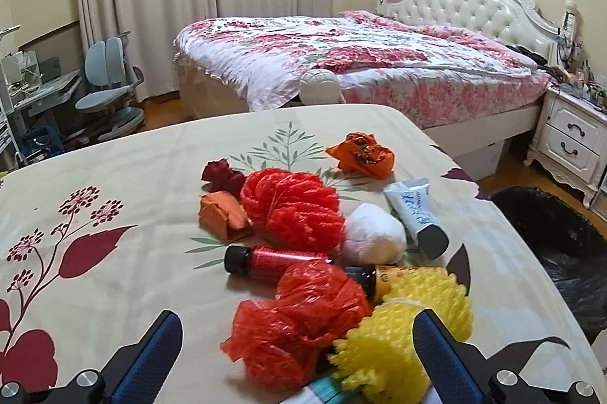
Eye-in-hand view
how long is the orange wrapper at pixel (357, 152) actually, not in the image
Give it in inches.
2.4
Depth reading at the red plastic bag at pixel (279, 338)? Give it in inches.
5.6
What depth would a depth sensor at the camera report for the orange wrapper at pixel (357, 152)? Give it in inches.
11.1
